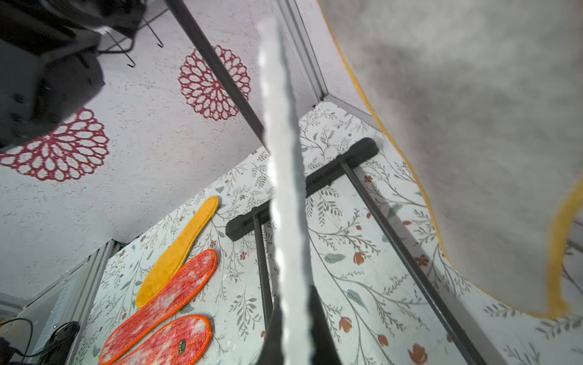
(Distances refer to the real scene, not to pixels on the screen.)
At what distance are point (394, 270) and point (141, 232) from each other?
72.7cm

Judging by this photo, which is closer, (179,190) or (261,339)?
(261,339)

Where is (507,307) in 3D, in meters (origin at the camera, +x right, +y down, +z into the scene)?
(0.204, 0.109, 0.208)

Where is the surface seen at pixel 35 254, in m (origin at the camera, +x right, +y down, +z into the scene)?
(-0.685, 0.179, 0.624)

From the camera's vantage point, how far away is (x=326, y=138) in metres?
0.50

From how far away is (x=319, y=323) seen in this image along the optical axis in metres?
0.07

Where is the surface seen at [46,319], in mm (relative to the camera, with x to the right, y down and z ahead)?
(-593, 308, 571)

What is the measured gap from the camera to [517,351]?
0.625ft

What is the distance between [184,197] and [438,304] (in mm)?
673

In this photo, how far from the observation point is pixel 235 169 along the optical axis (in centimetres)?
59.7

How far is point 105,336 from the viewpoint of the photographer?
442 mm

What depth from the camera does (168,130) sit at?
0.58 m

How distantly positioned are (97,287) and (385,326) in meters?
0.65

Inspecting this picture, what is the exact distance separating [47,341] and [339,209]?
66.0 cm

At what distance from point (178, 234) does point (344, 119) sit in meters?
0.46

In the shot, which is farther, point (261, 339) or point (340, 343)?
point (261, 339)

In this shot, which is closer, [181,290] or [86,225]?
[181,290]

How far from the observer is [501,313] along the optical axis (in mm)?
208

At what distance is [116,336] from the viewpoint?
41.9 centimetres

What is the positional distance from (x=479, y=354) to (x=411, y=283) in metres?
0.08

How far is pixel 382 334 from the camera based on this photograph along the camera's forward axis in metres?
0.24

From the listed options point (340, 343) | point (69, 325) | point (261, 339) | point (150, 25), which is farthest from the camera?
point (69, 325)

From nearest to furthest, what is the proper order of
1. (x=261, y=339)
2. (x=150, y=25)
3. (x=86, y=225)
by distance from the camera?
(x=261, y=339) → (x=150, y=25) → (x=86, y=225)
